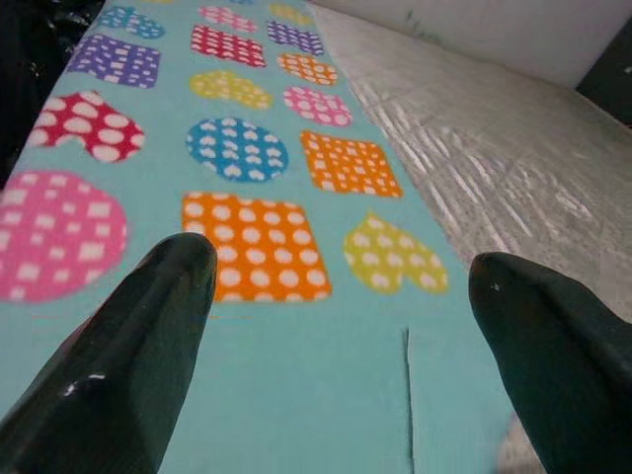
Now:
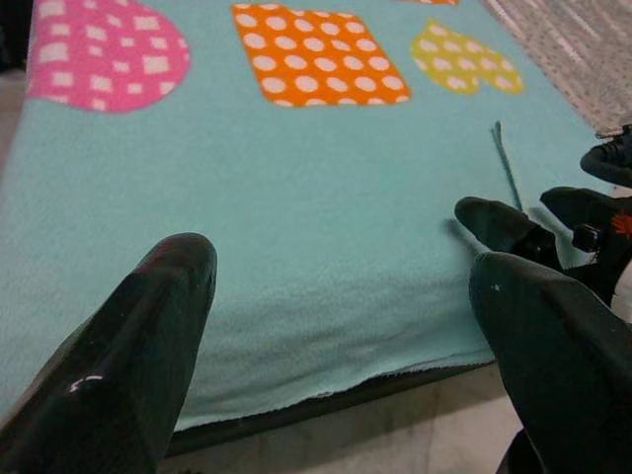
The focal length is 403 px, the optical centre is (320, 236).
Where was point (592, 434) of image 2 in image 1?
on the gripper
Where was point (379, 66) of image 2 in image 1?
[308, 259]
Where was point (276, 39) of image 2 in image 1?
[216, 229]
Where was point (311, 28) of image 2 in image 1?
[254, 218]
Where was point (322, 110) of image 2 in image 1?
[237, 305]
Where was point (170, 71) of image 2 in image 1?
[102, 259]
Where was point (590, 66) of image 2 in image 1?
hidden
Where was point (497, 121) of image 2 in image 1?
[407, 328]
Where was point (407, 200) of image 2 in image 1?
[293, 415]
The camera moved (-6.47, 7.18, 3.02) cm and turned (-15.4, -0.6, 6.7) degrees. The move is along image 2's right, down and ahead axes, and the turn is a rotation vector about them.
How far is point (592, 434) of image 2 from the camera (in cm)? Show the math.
In image 1: it moves with the camera, so can't triangulate
Depth by eye: about 6.1 cm
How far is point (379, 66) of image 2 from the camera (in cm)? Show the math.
In image 1: (308, 259)
Lens distortion: small
Without the rotation = (308, 259) rotated by (15.4, 0.6, -6.7) degrees = (308, 151)
Shift in y = 151 - 66 = 85 px
Pixels from centre = 151 - 236 = -85 px
Depth = (focal length * move down - pixels from centre * move ahead) / shift = (403 * 7.18 - (-85) * 3.02) / 85 = (2893.54 - (-256.7)) / 85 = 3150.24 / 85 = 37.1 cm
